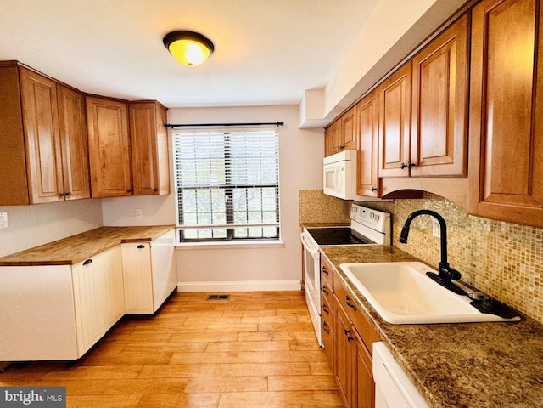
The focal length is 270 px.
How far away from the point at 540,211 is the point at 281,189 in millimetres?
2822

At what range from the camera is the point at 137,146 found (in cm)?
308

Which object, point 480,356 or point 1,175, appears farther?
point 1,175

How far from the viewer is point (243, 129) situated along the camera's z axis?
3.41 m

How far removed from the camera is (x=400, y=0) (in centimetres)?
121

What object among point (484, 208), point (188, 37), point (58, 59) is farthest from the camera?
point (58, 59)

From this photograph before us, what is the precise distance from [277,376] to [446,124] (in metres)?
1.97

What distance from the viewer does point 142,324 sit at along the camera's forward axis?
110 inches

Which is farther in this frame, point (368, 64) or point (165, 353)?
point (165, 353)

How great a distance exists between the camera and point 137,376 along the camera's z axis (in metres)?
2.04

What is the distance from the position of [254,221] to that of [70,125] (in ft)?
7.30

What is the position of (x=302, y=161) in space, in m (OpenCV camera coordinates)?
(0.40, -0.55, 3.45)

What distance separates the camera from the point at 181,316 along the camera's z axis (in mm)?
2930

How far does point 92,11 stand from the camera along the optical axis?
4.79ft

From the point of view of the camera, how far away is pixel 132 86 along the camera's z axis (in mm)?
2607

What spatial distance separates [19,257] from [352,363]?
8.39 ft

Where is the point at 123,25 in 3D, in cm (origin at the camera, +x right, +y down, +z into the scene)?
(-89, -107, 160)

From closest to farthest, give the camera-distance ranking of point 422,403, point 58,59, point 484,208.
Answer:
1. point 422,403
2. point 484,208
3. point 58,59

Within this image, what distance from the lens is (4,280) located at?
202 centimetres

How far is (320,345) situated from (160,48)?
2662 millimetres

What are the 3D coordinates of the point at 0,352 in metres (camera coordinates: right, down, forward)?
(-2.11, 1.15, 2.06)

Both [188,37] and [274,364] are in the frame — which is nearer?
[188,37]

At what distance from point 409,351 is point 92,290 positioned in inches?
97.3
